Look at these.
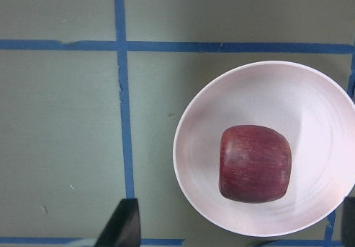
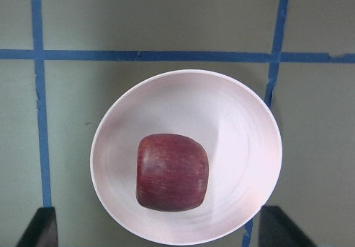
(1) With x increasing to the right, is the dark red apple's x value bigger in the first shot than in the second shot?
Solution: Yes.
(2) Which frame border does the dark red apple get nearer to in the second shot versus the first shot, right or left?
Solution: Left.
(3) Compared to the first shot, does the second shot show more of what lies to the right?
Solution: Yes.
